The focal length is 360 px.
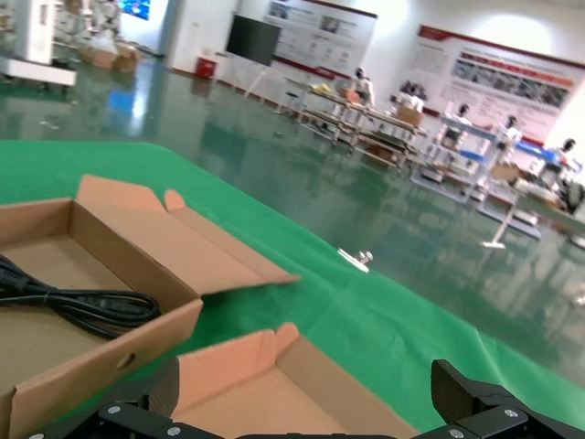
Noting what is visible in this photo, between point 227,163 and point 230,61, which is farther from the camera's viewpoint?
point 230,61

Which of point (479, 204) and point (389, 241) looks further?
point (479, 204)

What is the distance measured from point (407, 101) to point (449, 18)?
1343mm

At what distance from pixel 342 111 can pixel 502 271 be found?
3.245 m

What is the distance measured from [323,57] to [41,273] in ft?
19.007

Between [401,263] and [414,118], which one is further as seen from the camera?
[414,118]

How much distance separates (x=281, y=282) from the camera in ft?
1.717

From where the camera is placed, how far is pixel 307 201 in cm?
302.7

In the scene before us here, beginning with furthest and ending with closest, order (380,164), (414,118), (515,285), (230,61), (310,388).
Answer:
(230,61), (380,164), (414,118), (515,285), (310,388)

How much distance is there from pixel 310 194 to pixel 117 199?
269.6 cm

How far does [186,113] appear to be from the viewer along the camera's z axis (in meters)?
4.367

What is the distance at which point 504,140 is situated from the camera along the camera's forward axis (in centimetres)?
395.8

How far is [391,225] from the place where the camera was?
3063 millimetres

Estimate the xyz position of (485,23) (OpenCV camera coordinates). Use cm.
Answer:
(246.6, -254.8, 455.7)

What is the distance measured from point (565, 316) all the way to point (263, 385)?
9.424 ft

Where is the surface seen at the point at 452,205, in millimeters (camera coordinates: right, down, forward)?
(1786, -179, 4020)

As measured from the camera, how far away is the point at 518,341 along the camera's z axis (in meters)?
2.029

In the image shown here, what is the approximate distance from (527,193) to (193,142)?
9.597 feet

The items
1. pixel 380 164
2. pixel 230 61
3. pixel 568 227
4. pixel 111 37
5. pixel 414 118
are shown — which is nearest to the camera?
pixel 568 227

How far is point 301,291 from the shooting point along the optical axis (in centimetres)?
53.5

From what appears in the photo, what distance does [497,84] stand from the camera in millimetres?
4533

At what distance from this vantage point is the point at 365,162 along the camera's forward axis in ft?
15.317

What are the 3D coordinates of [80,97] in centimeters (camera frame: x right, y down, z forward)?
(-229.4, -133.1, 381.1)
